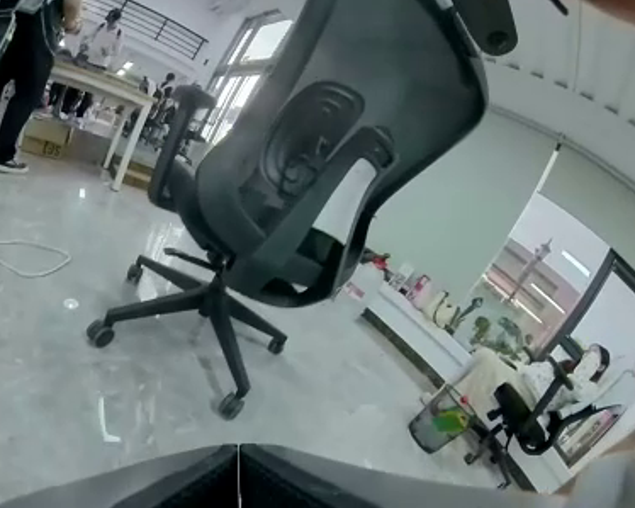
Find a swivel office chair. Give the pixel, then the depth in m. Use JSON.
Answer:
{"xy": [287, 179], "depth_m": 0.537}

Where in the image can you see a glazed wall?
(567, 287)

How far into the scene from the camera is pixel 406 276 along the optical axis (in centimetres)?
269.2

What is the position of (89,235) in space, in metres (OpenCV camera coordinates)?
(-0.986, -0.144, 0.868)

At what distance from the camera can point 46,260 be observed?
1.836 feet

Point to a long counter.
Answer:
[119,84]

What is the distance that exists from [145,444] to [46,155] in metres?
2.71

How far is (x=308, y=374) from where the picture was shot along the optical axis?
0.99 metres

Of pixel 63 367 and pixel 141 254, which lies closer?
pixel 63 367

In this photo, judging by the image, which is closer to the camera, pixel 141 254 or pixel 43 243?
pixel 43 243

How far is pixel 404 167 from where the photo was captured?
68.3 centimetres

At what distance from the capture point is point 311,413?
76.8cm

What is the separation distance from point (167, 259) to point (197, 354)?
65.3 cm

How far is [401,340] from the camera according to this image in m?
2.40

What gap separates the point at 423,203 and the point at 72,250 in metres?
2.99

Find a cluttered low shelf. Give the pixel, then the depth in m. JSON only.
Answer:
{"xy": [418, 320], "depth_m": 2.363}

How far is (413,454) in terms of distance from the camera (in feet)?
3.09

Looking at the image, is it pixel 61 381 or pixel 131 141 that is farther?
pixel 131 141

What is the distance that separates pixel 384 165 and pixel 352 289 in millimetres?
1794

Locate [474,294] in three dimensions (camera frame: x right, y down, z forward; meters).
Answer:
(1.521, 0.321, 2.438)

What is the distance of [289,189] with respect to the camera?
1.773 ft
